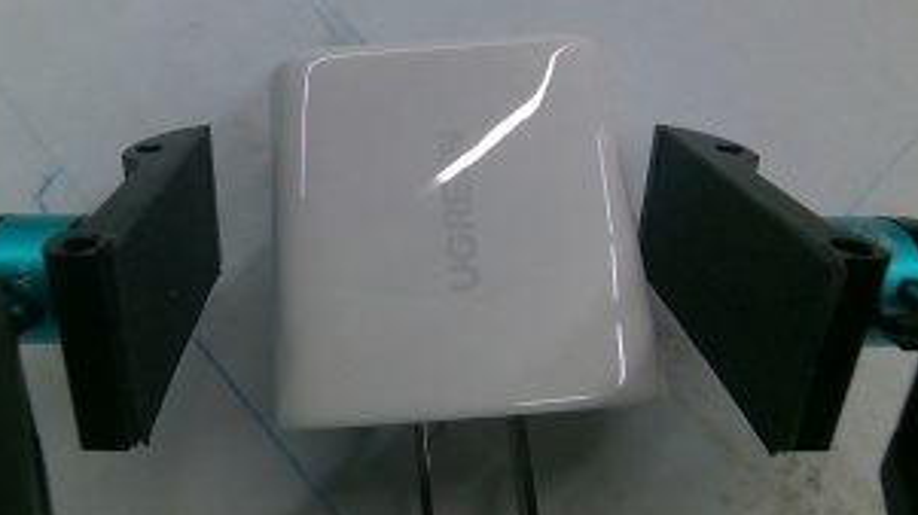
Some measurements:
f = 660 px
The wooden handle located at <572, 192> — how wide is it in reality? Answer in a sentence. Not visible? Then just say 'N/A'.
N/A
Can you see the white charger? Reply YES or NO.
YES
